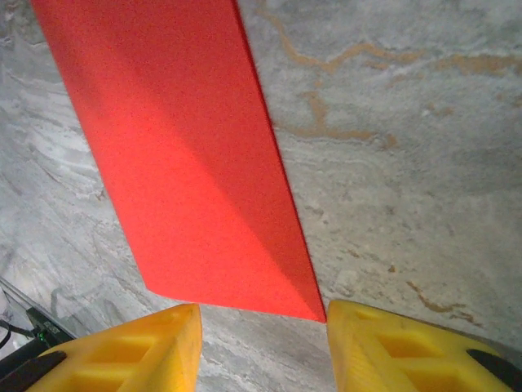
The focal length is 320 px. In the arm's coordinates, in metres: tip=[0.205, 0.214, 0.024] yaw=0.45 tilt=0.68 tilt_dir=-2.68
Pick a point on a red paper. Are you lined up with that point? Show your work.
Red paper: at (160, 77)
Spot straight below the gripper: (285, 297)
Gap right in the image ≈ -0.047 m
Gap up in the image ≈ 0.063 m
Image right, in the arm's axes = (cos(yaw), sin(yaw)) = (cos(0.45), sin(0.45)) = (0.900, 0.435)
Image up, in the arm's axes = (-sin(yaw), cos(yaw)) = (-0.435, 0.900)
Move = gap right * image right + gap up * image up = -0.047 * (0.900, 0.435) + 0.063 * (-0.435, 0.900) = (-0.070, 0.036) m
Goal = tip + move = (0.205, 0.214) + (-0.070, 0.036) = (0.135, 0.250) m
Distance to move = sqrt((-0.070)^2 + 0.036^2) = 0.079 m
Lined up (within 0.02 m)? 0.079 >= 0.02, so no
